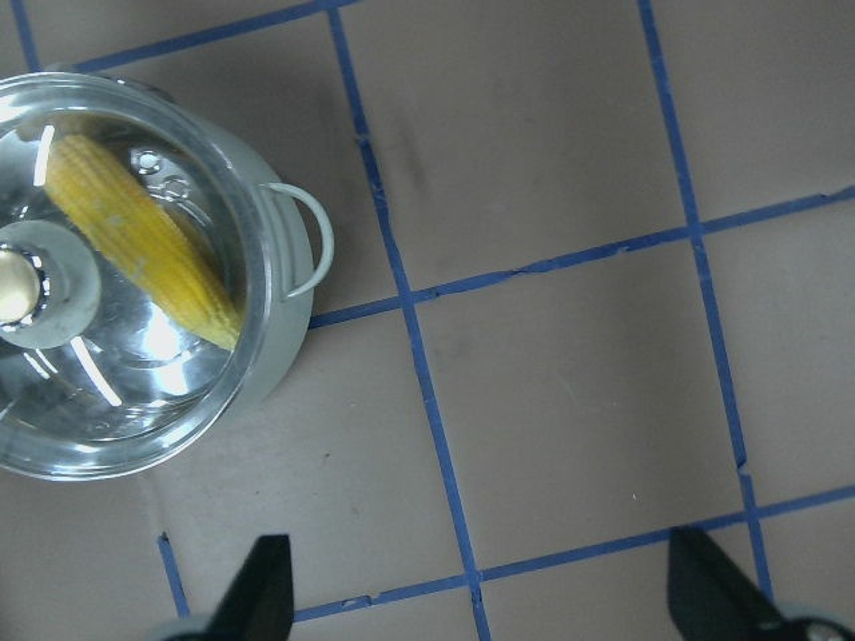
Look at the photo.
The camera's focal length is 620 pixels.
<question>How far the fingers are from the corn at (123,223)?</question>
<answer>Around 0.344 m, I'd say.</answer>
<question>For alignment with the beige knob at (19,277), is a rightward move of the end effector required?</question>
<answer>No.</answer>
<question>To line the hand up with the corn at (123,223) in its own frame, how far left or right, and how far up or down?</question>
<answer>You'd move 0.212 m to the left and 0.099 m up.</answer>
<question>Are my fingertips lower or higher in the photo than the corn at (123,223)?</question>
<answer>The fingertips are lower in the photo.</answer>
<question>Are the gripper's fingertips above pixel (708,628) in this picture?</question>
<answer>Yes.</answer>
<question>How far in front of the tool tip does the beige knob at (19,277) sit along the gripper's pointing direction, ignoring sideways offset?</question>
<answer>Looks like 0.153 m.</answer>
